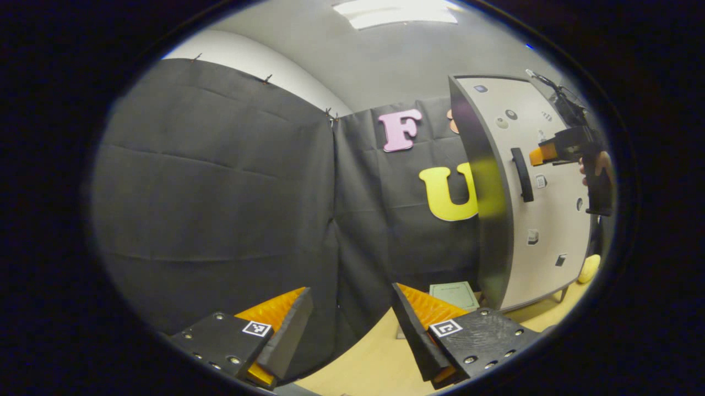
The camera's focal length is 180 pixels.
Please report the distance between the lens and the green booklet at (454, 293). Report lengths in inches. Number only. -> 20.0
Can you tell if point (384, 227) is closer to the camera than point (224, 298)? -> No
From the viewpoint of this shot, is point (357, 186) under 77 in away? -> Yes
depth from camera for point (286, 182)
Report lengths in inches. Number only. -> 32.2
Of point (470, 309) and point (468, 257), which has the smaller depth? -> point (470, 309)
